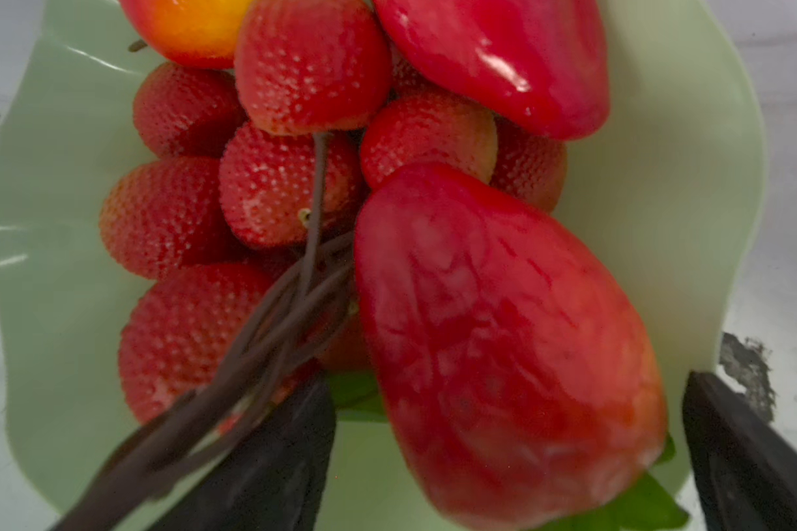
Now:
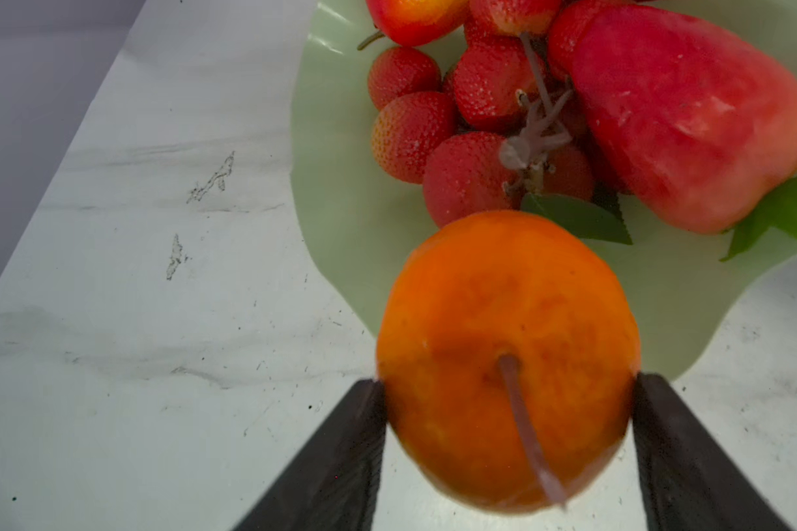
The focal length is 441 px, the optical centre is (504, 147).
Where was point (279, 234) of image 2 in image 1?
hidden
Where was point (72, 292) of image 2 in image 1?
out of view
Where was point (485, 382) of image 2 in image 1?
out of view
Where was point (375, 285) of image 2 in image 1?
[86, 421]
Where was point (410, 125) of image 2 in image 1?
[153, 217]
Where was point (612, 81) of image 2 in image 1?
[389, 299]
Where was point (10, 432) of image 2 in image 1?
out of view
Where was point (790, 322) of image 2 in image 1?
hidden
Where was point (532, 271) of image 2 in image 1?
out of view
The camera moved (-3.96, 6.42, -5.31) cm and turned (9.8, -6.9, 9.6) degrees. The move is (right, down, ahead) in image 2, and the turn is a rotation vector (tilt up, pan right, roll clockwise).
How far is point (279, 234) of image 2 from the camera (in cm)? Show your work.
In image 1: hidden, so can't triangulate
Depth ≈ 27.4 cm
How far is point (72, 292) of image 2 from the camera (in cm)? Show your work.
In image 1: out of view, so can't triangulate
Depth ≈ 32.5 cm
